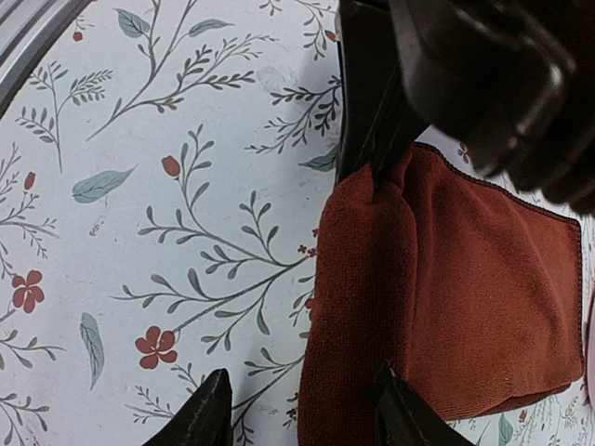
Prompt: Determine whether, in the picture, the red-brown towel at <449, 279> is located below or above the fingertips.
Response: Above

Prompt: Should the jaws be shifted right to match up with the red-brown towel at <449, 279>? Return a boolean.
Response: True

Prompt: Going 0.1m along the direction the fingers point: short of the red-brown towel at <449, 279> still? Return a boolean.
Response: False

